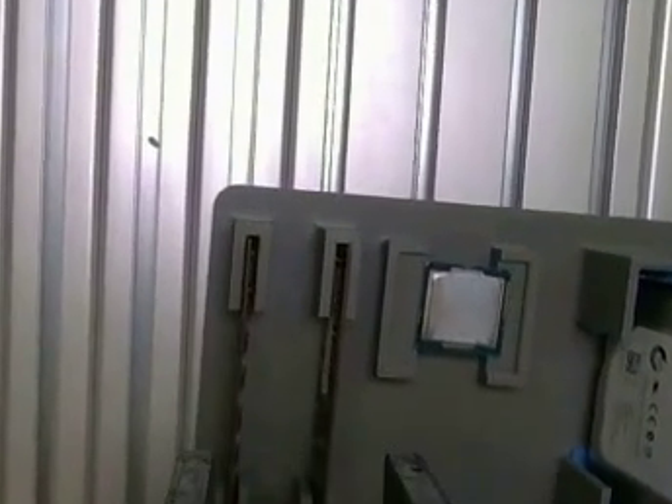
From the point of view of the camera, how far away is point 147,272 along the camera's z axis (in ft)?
1.070

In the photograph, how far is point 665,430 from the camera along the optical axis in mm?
298

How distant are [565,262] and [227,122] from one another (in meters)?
0.157

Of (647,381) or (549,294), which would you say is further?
(549,294)

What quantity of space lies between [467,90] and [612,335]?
0.117m

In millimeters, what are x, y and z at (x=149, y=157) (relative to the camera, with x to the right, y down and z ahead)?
(-80, -40, 323)

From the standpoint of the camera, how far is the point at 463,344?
12.99 inches

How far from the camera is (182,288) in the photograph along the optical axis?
1.077 ft

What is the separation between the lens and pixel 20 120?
1.026 feet

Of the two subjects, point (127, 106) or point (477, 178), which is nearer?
point (127, 106)

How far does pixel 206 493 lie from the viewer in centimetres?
13.5

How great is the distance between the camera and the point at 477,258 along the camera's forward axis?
1.103 ft

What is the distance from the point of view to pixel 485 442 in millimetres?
346

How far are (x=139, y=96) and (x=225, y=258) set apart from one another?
7.8 centimetres

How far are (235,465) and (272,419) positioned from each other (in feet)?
0.083

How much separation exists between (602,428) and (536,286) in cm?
6.7

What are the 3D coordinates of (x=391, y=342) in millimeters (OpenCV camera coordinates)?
(22, 38, 327)

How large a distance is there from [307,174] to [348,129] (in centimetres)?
2.6

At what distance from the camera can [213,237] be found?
32.3 cm

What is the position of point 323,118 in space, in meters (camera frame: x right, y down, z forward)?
(-0.006, -0.057, 0.332)
